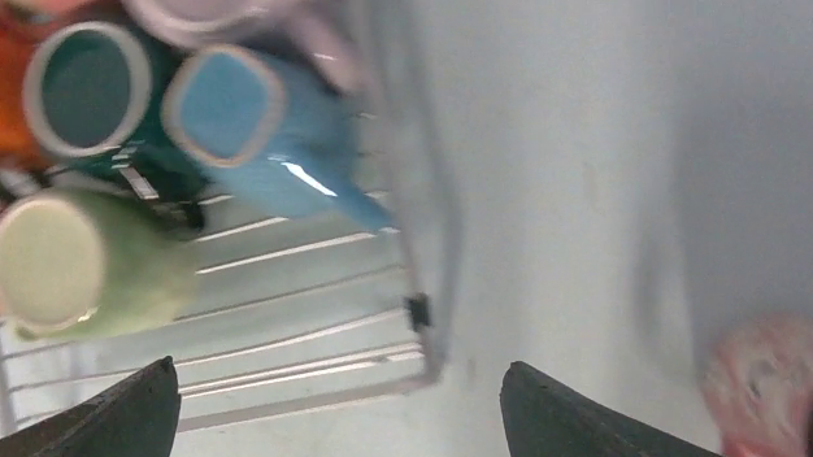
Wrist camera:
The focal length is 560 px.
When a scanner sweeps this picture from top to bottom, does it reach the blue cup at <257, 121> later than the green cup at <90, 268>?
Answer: no
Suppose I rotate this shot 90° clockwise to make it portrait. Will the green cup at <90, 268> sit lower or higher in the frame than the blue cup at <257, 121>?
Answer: higher
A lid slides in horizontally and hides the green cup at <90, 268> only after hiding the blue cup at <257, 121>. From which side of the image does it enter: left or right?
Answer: right
